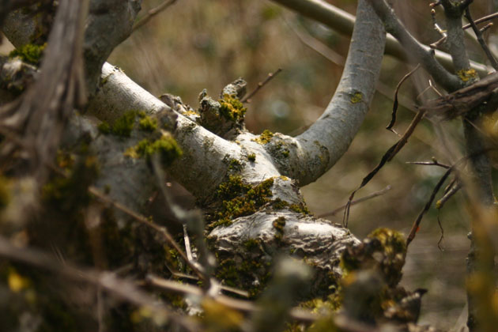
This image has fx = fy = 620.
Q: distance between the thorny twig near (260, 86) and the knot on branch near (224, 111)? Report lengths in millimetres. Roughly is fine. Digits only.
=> 141
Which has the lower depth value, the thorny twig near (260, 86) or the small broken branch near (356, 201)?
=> small broken branch
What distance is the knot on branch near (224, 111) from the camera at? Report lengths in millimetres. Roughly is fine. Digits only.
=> 555
